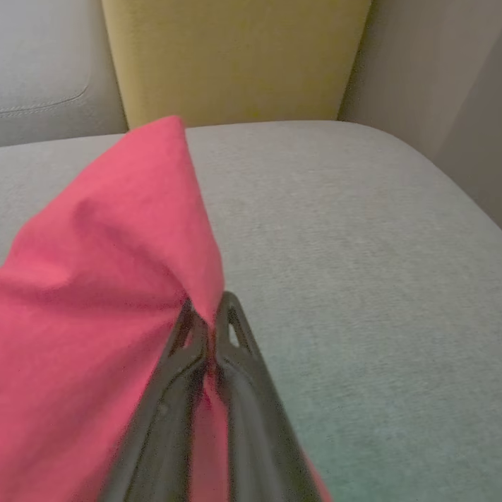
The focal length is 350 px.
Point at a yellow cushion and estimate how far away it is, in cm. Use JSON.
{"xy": [230, 58], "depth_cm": 40.4}
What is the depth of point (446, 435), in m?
0.17
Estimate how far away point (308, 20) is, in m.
0.39
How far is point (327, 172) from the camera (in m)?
0.30
